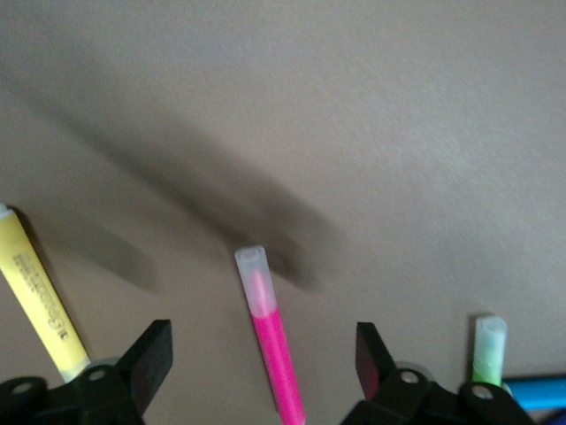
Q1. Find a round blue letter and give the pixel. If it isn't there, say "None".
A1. None

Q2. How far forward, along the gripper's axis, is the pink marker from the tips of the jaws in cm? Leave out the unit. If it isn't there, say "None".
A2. 2.1

